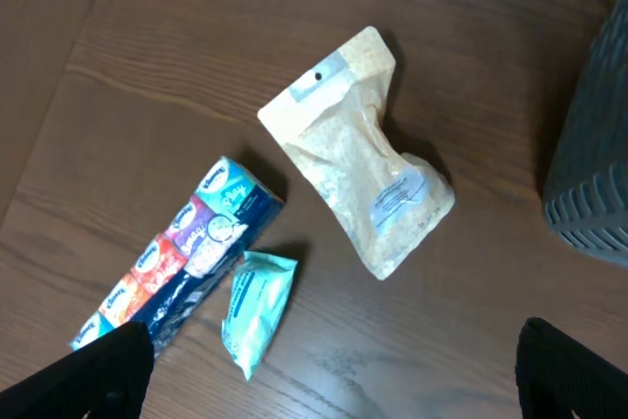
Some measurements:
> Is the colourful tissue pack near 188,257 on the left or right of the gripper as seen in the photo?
I'd say left.
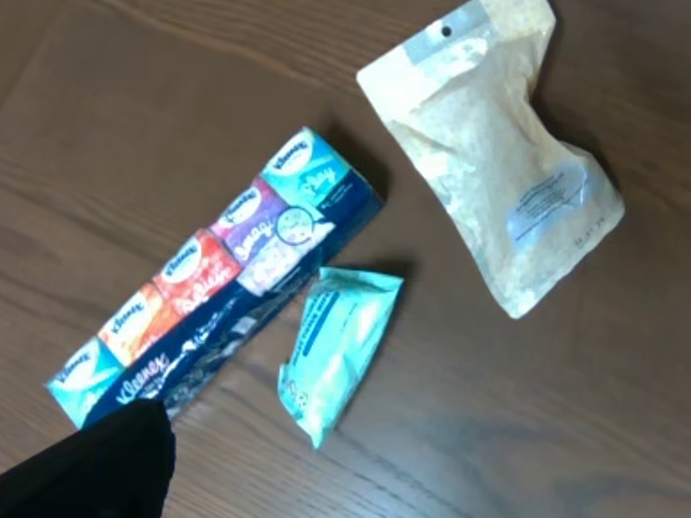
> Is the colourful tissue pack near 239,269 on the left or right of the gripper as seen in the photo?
I'd say left.
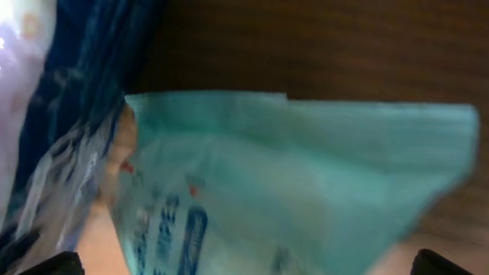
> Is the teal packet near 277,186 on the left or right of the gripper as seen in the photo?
I'd say right.
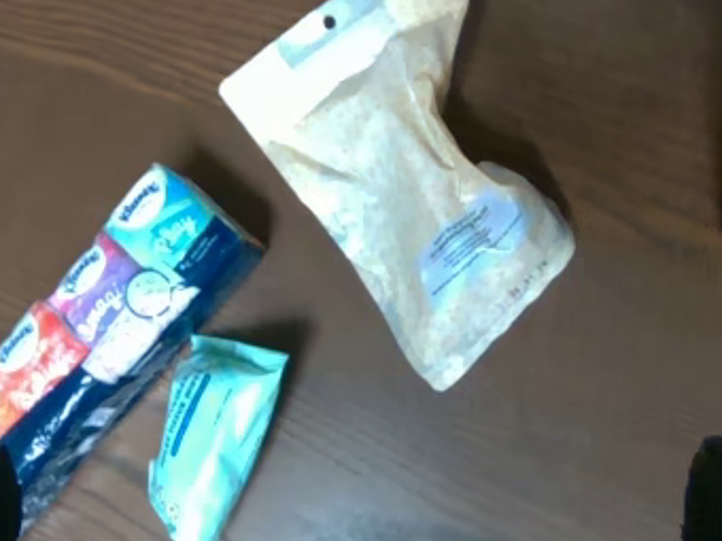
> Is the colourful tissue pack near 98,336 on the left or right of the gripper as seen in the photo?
I'd say left.
